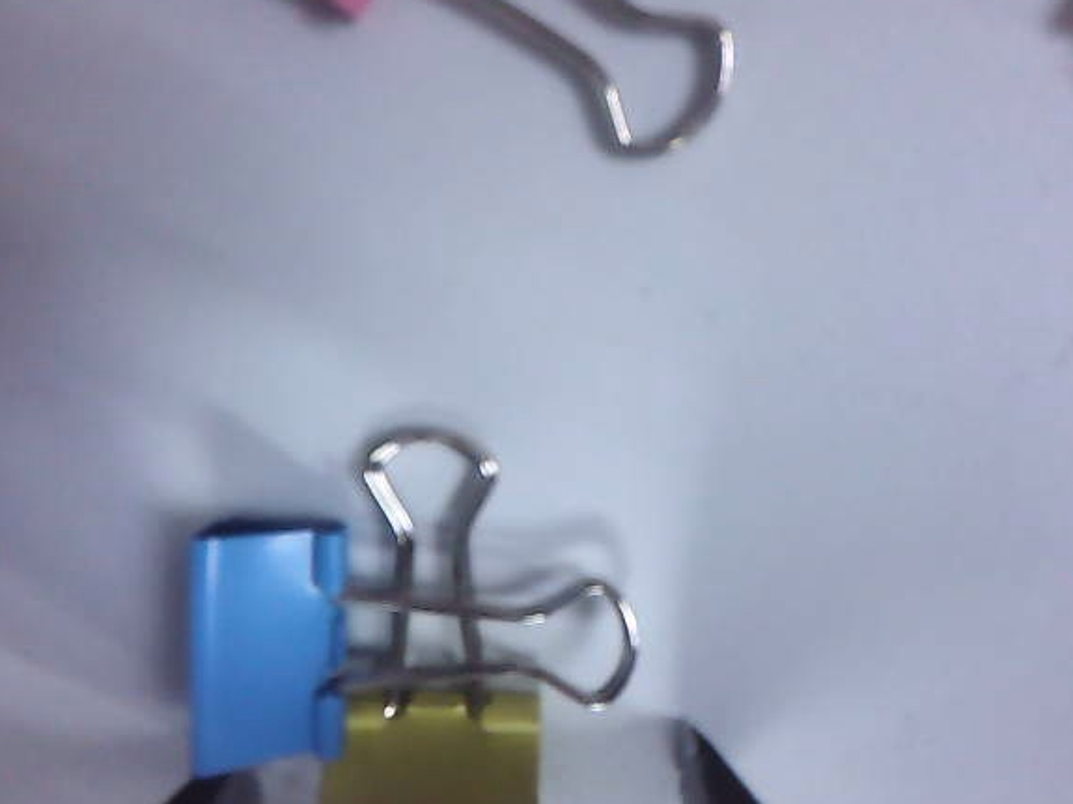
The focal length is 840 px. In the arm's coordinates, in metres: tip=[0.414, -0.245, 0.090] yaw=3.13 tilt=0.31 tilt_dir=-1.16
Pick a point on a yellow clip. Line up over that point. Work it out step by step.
Yellow clip: pixel (428, 775)
Where the gripper would land: (466, 759)
Error right in the image ≈ -0.004 m
Error up in the image ≈ -0.003 m
Image right, in the arm's axes = (cos(yaw), sin(yaw)) = (cos(3.13), sin(3.13)) = (-1.000, 0.012)
Image up, in the arm's axes = (-sin(yaw), cos(yaw)) = (-0.012, -1.000)
Move = error right × image right + error up × image up = -0.004 × (-1.000, 0.012) + (-0.003) × (-0.012, -1.000) = (0.004, 0.003) m
Target = tip + move = (0.414, -0.245) + (0.004, 0.003) = (0.418, -0.242) m
Distance to move = √(0.004² + 0.003²) = 0.005 m
Already lined up (within 0.02 m)? 0.005 < 0.02, so yes
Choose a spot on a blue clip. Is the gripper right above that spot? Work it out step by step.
Blue clip: pixel (271, 646)
Where the gripper would land: (466, 759)
Error right in the image ≈ -0.020 m
Error up in the image ≈ 0.014 m
Image right, in the arm's axes = (cos(yaw), sin(yaw)) = (cos(3.13), sin(3.13)) = (-1.000, 0.012)
Image up, in the arm's axes = (-sin(yaw), cos(yaw)) = (-0.012, -1.000)
Move = error right × image right + error up × image up = -0.020 × (-1.000, 0.012) + 0.014 × (-0.012, -1.000) = (0.020, -0.014) m
Target = tip + move = (0.414, -0.245) + (0.020, -0.014) = (0.434, -0.259) m
Distance to move = √(0.020² + (-0.014)²) = 0.024 m
Lined up (within 0.02 m)? 0.024 ≥ 0.02, so no
